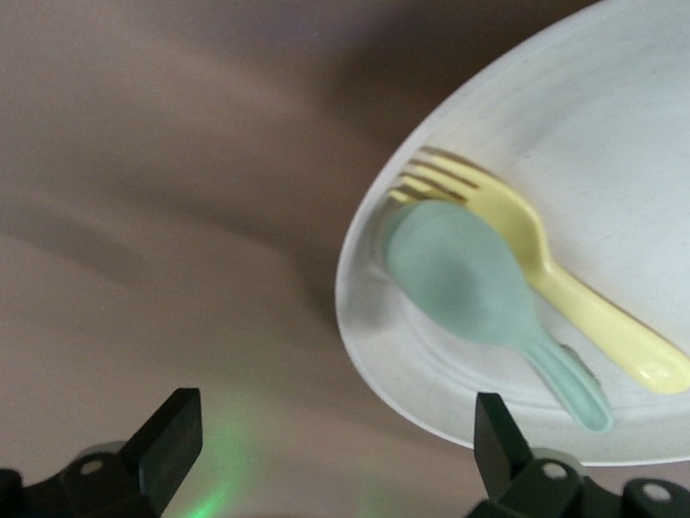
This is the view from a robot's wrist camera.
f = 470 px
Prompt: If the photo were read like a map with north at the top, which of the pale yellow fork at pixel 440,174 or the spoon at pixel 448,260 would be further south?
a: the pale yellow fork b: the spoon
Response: b

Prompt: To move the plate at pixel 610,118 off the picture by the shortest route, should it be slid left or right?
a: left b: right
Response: b

